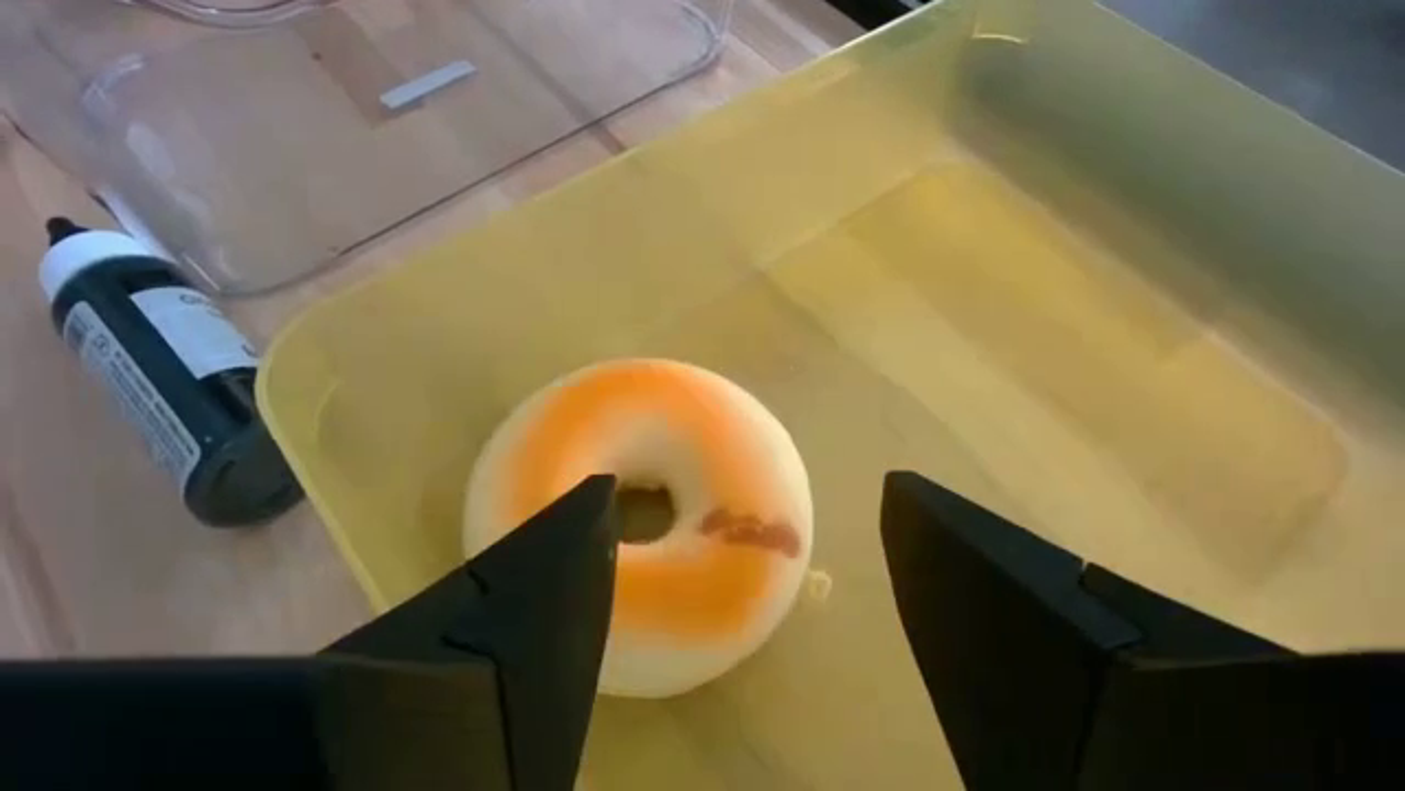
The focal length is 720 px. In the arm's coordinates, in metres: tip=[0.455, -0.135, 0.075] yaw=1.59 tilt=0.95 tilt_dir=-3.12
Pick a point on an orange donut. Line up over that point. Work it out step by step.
Orange donut: pixel (639, 521)
Where the gripper would land: (750, 619)
Gap right in the picture ≈ -0.026 m
Gap up in the picture ≈ 0.027 m
Picture right, in the arm's axes = (cos(yaw), sin(yaw)) = (cos(1.59), sin(1.59)) = (-0.019, 1.000)
Picture up, in the arm's axes = (-sin(yaw), cos(yaw)) = (-1.000, -0.019)
Move = gap right × picture right + gap up × picture up = -0.026 × (-0.019, 1.000) + 0.027 × (-1.000, -0.019) = (-0.027, -0.027) m
New position = tip + move = (0.455, -0.135) + (-0.027, -0.027) = (0.428, -0.162) m
Length of the move = √((-0.027)² + (-0.027)²) = 0.038 m
Already lined up (within 0.02 m)? 0.038 ≥ 0.02, so no
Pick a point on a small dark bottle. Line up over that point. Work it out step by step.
Small dark bottle: pixel (150, 372)
Where the gripper would land: (750, 619)
Gap right in the picture ≈ -0.145 m
Gap up in the picture ≈ 0.054 m
Picture right, in the arm's axes = (cos(yaw), sin(yaw)) = (cos(1.59), sin(1.59)) = (-0.019, 1.000)
Picture up, in the arm's axes = (-sin(yaw), cos(yaw)) = (-1.000, -0.019)
Move = gap right × picture right + gap up × picture up = -0.145 × (-0.019, 1.000) + 0.054 × (-1.000, -0.019) = (-0.051, -0.146) m
New position = tip + move = (0.455, -0.135) + (-0.051, -0.146) = (0.404, -0.281) m
Length of the move = √((-0.051)² + (-0.146)²) = 0.155 m
Already lined up (within 0.02 m)? 0.155 ≥ 0.02, so no
